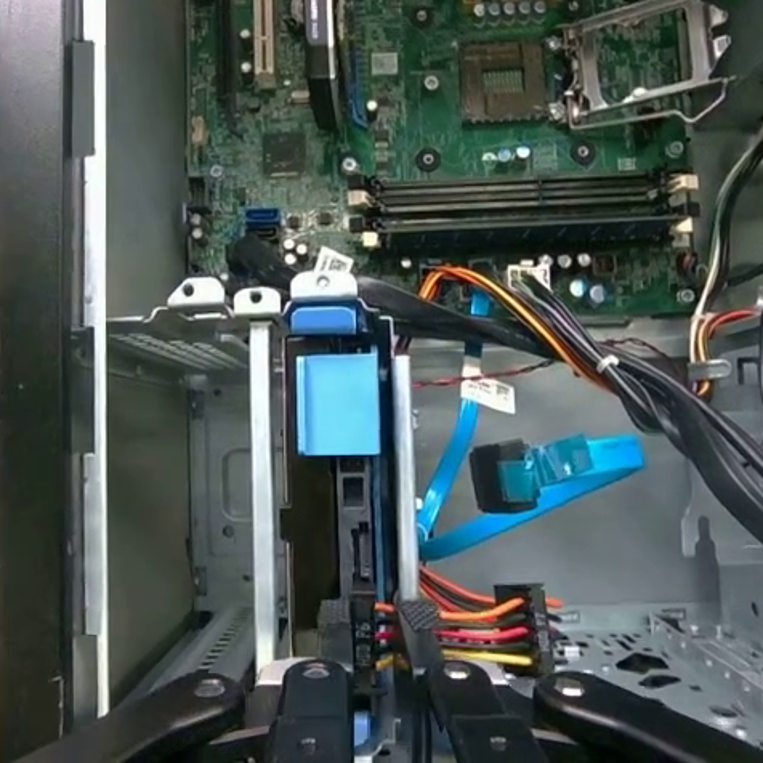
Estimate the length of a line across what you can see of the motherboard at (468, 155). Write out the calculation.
Real size ~ 24.3 cm
Endpoints: (188, 155), (686, 155)
Apparent size = 686 - 188 = 498 px
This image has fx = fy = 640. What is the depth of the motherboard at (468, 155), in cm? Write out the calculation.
Distance from the camera = focal length * real size / apparent size = 640 * 24.3 / 498 = 31.2 cm
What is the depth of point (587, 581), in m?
0.309
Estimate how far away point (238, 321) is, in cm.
17.6
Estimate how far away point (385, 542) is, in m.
0.174
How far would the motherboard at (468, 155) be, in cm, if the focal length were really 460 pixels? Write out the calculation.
Distance from the camera = focal length * real size / apparent size = 460 * 24.3 / 498 = 22.4 cm
